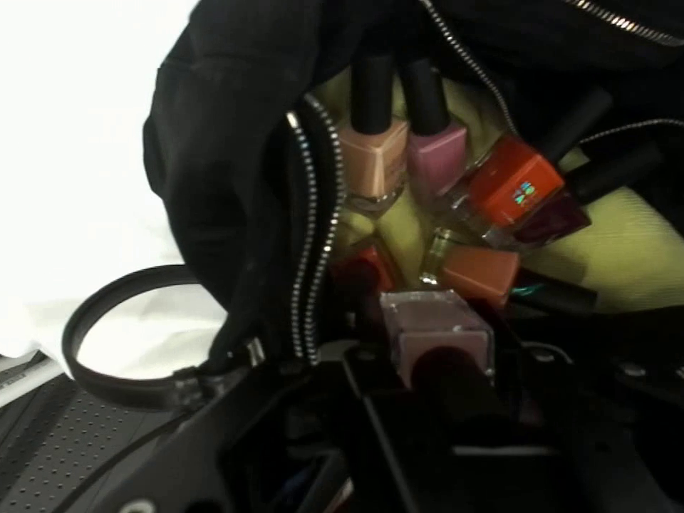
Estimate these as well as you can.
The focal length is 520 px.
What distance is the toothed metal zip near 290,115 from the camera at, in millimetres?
137 millimetres

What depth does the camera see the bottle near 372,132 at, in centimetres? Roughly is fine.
22 centimetres

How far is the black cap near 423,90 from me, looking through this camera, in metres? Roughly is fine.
0.21 metres

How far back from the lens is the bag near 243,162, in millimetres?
142 millimetres

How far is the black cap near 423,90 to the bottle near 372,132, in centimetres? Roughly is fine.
3 centimetres

